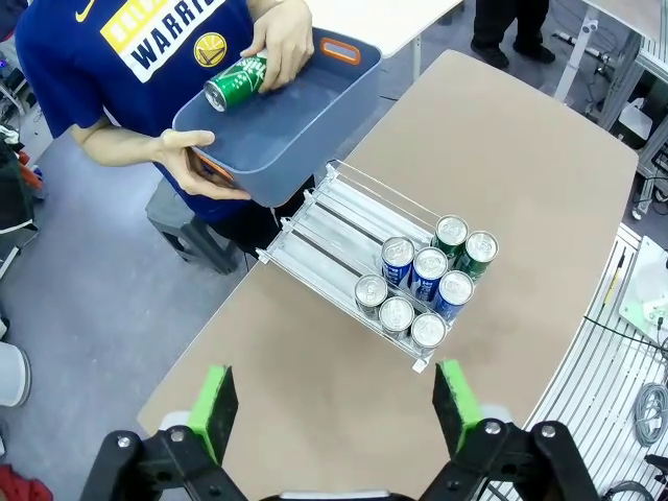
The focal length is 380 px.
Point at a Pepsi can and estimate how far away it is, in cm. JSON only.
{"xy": [398, 253], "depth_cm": 56.3}
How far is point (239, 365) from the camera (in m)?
0.674
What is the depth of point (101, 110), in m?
0.532
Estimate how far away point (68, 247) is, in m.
1.923
